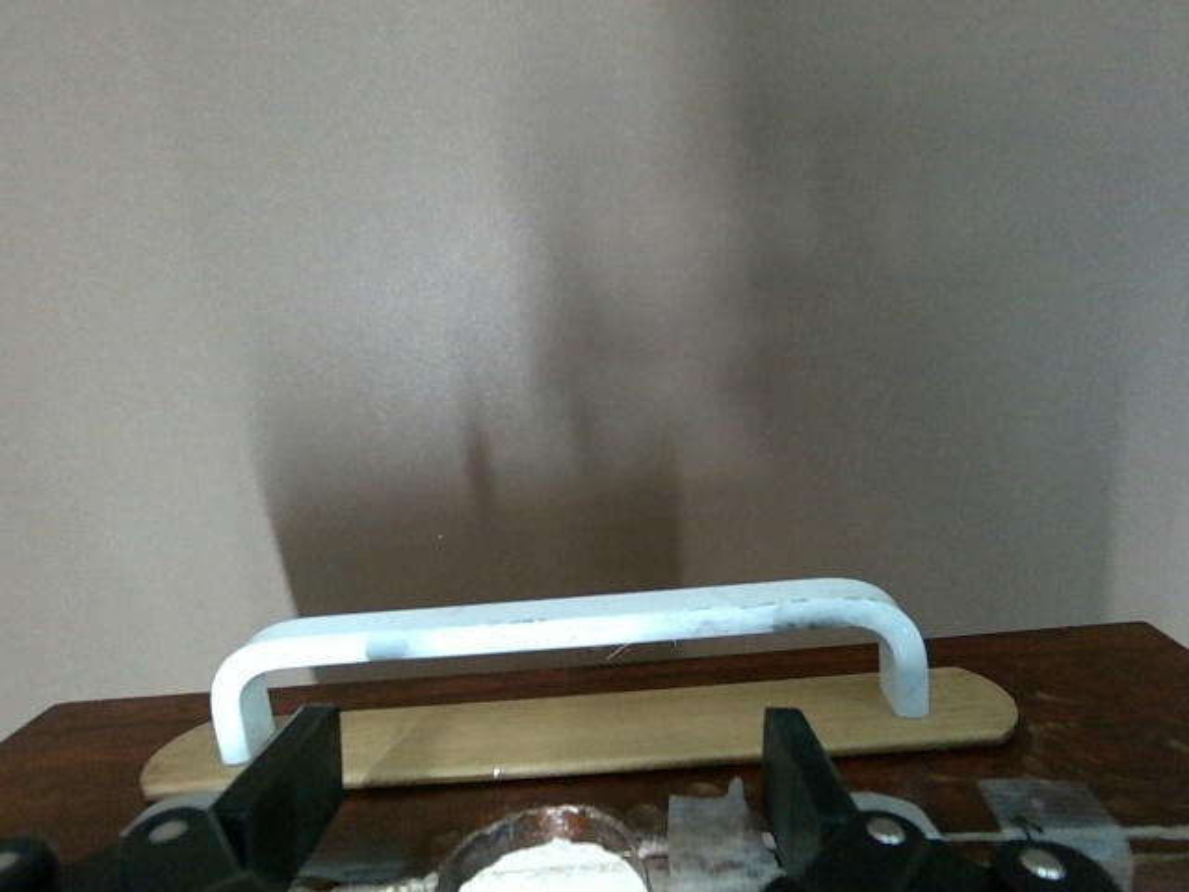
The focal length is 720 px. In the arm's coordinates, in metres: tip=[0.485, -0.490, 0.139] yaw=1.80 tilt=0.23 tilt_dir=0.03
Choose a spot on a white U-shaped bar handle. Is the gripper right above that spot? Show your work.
White U-shaped bar handle: pixel (757, 608)
Going straight down, the gripper lands at: (590, 493)
Offset right in the picture ≈ 0.046 m
Offset up in the picture ≈ 0.026 m (as if seen from straight overhead; perspective puts the point's pixel below the landing spot)
Picture right, in the arm's axes = (cos(yaw), sin(yaw)) = (cos(1.80), sin(1.80)) = (-0.227, 0.974)
Picture up, in the arm's axes = (-sin(yaw), cos(yaw)) = (-0.974, -0.227)
Move = offset right × picture right + offset up × picture up = 0.046 × (-0.227, 0.974) + 0.026 × (-0.974, -0.227) = (-0.036, 0.039) m
Target = tip + move = (0.485, -0.490) + (-0.036, 0.039) = (0.449, -0.451) m
Length of the move = √((-0.036)² + 0.039²) = 0.053 m
Lined up (within 0.02 m)? 0.053 ≥ 0.02, so no
